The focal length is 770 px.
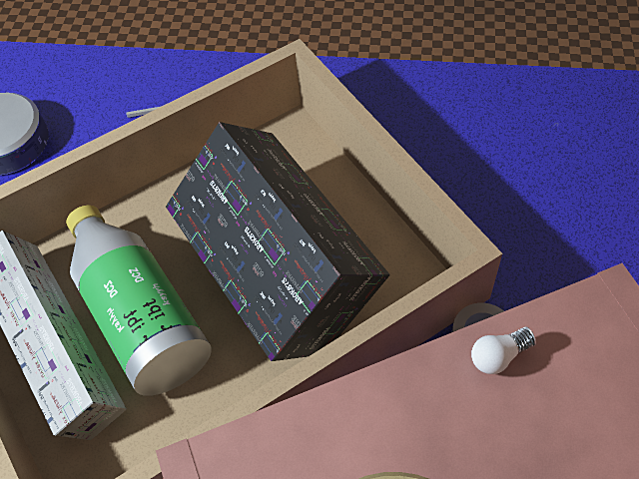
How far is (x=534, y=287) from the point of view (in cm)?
67.5

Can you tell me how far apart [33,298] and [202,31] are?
1.30 m

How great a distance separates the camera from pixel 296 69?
759mm

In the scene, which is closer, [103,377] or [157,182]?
[103,377]

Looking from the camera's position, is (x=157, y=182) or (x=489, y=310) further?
(x=157, y=182)

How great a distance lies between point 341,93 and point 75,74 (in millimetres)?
320

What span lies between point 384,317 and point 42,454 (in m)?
0.29

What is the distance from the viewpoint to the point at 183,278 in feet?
2.28

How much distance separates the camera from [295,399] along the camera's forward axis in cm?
42.7

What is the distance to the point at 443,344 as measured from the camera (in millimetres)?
439

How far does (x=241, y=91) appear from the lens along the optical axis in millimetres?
738

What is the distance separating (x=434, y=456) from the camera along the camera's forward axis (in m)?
0.41

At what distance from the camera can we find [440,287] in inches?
23.44

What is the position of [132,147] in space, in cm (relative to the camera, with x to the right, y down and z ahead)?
(-17.0, -8.4, 70.9)

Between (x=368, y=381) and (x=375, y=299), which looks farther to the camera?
(x=375, y=299)

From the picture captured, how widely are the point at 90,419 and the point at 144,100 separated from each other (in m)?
0.36

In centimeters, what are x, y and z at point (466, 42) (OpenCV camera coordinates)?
(33.6, -45.0, 175.6)
